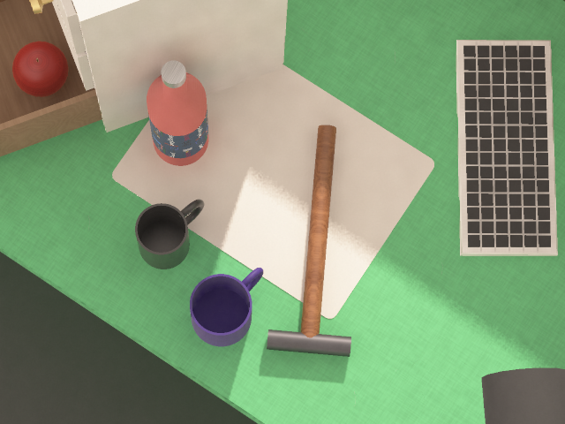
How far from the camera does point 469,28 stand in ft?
9.12

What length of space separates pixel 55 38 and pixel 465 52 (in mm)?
561

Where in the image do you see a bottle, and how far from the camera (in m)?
(177, 116), 2.526 m

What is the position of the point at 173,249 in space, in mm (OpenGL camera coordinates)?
(-141, -49, -2605)

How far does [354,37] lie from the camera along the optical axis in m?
2.77

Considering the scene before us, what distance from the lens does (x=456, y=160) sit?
2737 mm

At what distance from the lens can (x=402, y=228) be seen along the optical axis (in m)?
2.71

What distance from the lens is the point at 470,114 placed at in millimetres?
2735

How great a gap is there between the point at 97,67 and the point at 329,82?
41.6 centimetres

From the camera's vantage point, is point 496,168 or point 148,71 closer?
point 148,71

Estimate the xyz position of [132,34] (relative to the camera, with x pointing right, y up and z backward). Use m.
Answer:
(-0.178, 0.211, -2.396)

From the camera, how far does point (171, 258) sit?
2.63 metres

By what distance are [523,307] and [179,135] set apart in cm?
51.9

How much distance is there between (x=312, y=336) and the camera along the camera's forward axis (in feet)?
8.70

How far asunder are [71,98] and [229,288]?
326 mm

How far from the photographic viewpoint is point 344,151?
107.70 inches
